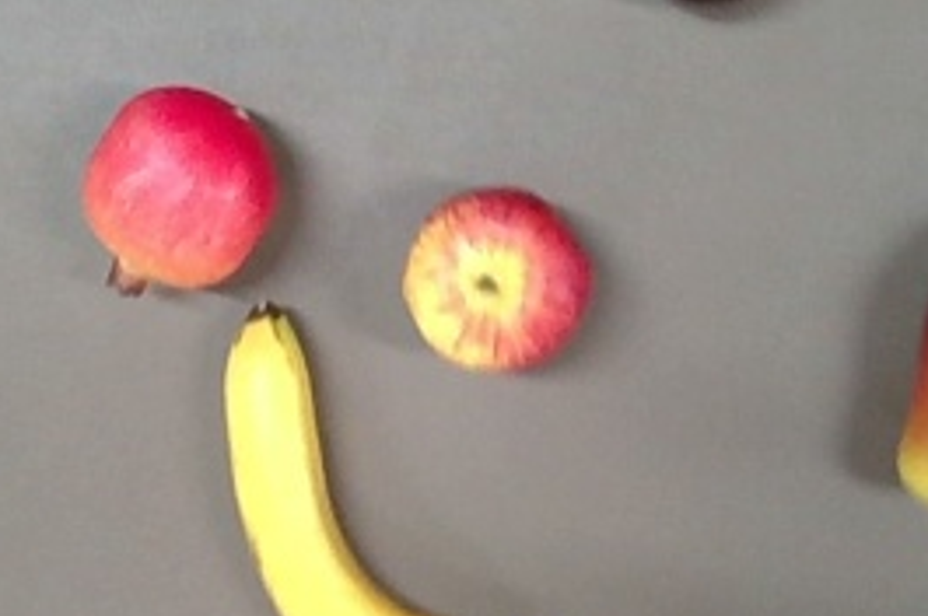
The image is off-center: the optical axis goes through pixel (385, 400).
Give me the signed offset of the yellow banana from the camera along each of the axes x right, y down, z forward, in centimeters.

(-2.6, 6.1, 57.2)

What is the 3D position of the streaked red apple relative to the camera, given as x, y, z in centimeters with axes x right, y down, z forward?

(4.3, -4.5, 51.5)

